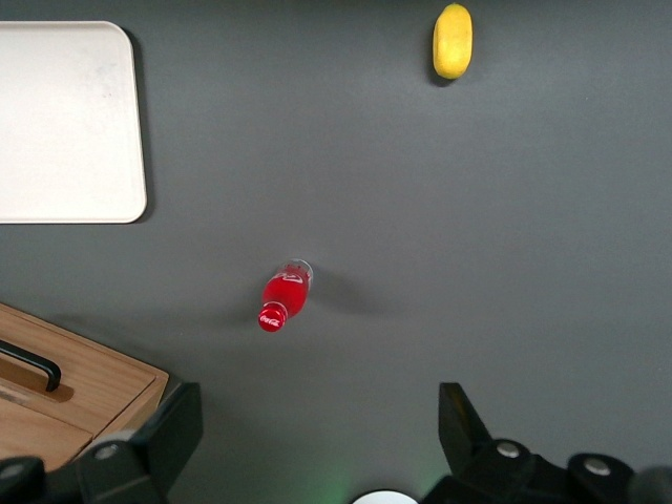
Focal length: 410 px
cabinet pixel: (95,384)
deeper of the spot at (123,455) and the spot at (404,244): the spot at (404,244)
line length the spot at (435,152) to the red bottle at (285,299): 12 in
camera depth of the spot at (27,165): 23 in
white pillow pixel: no white pillow in view
